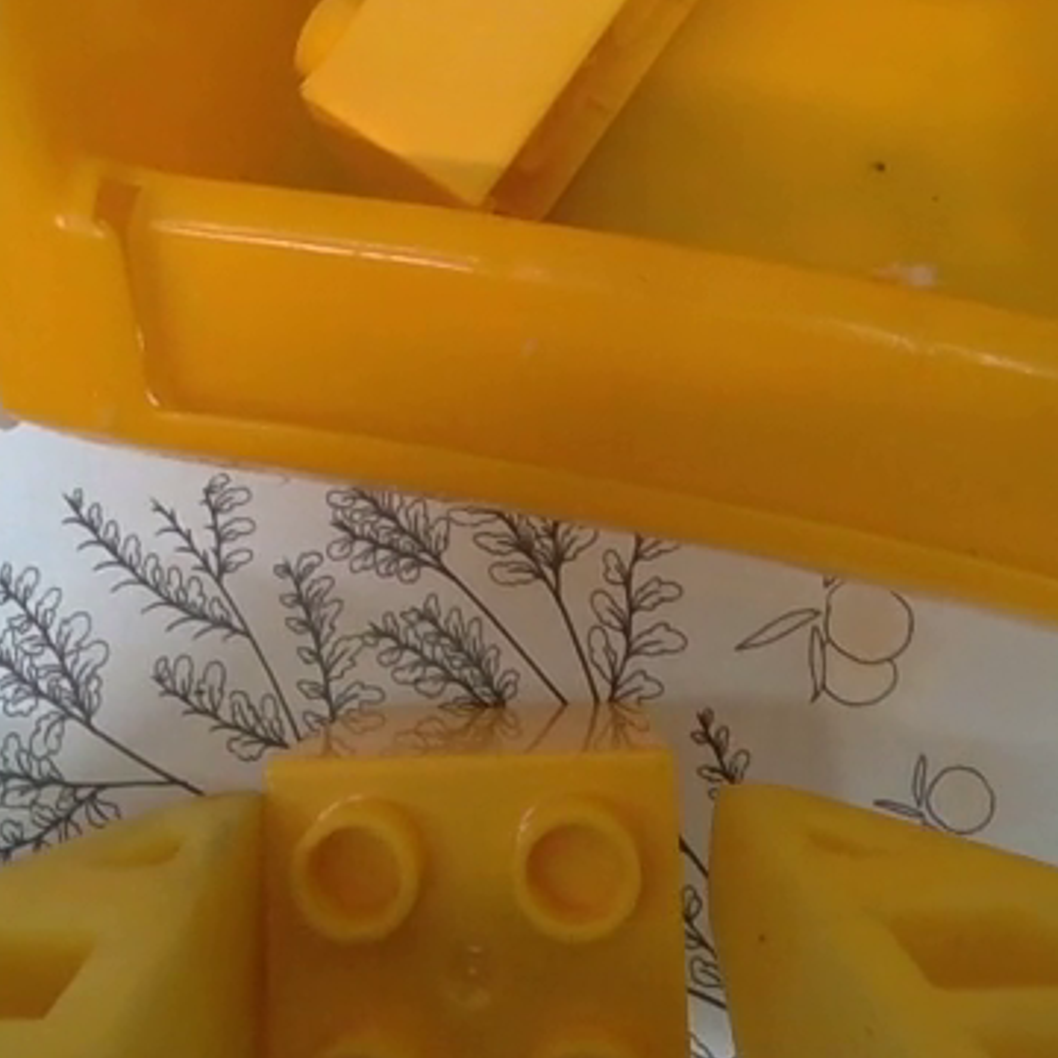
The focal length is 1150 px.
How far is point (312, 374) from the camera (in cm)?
9.2
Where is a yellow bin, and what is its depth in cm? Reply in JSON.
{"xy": [709, 386], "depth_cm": 8.7}
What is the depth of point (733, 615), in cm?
12.4
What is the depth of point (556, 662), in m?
0.12
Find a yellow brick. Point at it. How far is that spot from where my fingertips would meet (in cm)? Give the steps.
Where the fingertips would meet: pixel (496, 844), depth ≈ 9.3 cm
Yellow brick: pixel (468, 877), depth ≈ 8.5 cm
Forward = object depth - fingertip depth = 8.5 - 9.3 = -0.8 cm
Right of the fingertips ≈ -0.2 cm
Down from the fingertips ≈ -0.1 cm
Total distance = sqrt(forward^2 + right^2 + down^2) = sqrt((-0.8)^2 + (-0.2)^2 + (-0.1)^2) = 0.8 cm
